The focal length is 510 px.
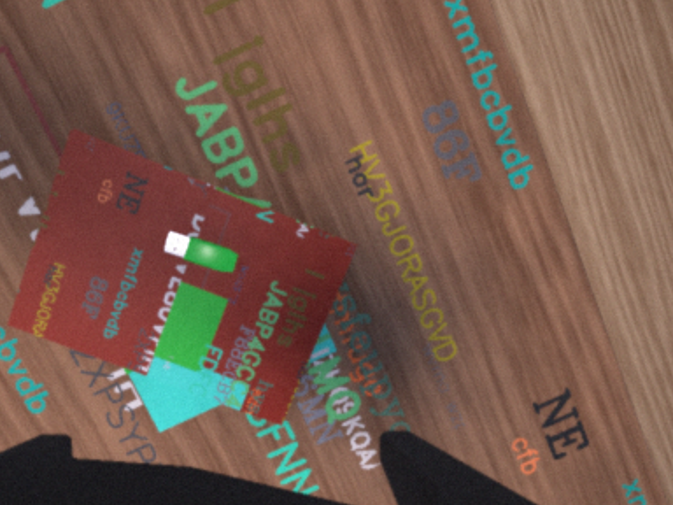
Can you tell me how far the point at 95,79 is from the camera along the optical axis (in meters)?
0.303

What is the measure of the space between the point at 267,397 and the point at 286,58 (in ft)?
0.679

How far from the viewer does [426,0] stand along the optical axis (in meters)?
0.335

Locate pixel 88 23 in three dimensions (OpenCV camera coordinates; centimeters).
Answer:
(-14.7, -13.4, 30.2)

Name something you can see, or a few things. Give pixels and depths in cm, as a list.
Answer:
- plug (202, 251): 29.0 cm
- book (172, 300): 29.5 cm

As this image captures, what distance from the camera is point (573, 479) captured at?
14.32 inches

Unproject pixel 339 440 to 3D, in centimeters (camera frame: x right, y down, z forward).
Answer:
(0.1, 12.9, 33.5)

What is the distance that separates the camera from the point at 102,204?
0.942 feet

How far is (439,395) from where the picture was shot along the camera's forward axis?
1.133 feet

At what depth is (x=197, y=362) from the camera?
299 millimetres

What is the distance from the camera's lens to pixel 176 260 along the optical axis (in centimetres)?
29.5

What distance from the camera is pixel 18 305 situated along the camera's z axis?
28.0 cm
